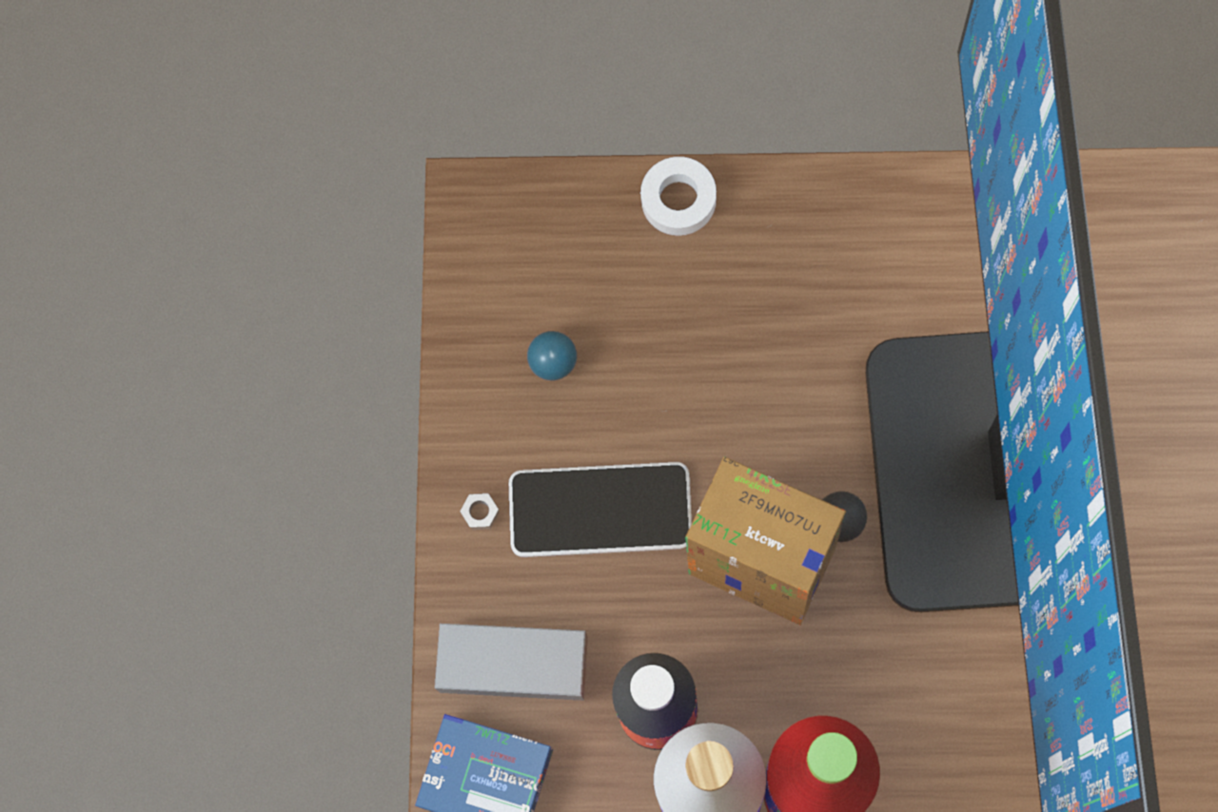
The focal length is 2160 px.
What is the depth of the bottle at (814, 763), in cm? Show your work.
Physical size ≈ 7.4 cm
Opposite edges: (768, 763), (878, 763)
Size in the image = 878 − 768 = 110 px
Distance = focal length × physical size / size in the image = 2160 × 7.4 / 110 = 145.3 cm
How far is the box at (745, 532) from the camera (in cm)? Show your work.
Physical size ≈ 9.9 cm
Opposite edges: (698, 511), (825, 569)
Size in the image = √((825 − 698)² + (569 − 511)²) = 140 px
Distance = focal length × physical size / size in the image = 2160 × 9.9 / 140 = 152.7 cm
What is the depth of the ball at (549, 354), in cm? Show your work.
Physical size ≈ 3.8 cm
Opposite edges: (530, 345), (574, 366)
Size in the image = √((574 − 530)² + (366 − 345)²) = 49 px
Distance = focal length × physical size / size in the image = 2160 × 3.8 / 49 = 167.5 cm
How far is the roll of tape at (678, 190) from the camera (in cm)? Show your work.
Physical size ≈ 6.5 cm
Opposite edges: (678, 157), (678, 234)
Size in the image = 234 − 157 = 77 px
Distance = focal length × physical size / size in the image = 2160 × 6.5 / 77 = 182.3 cm
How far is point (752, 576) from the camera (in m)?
1.564
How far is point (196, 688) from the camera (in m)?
2.533
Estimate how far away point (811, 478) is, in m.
1.702
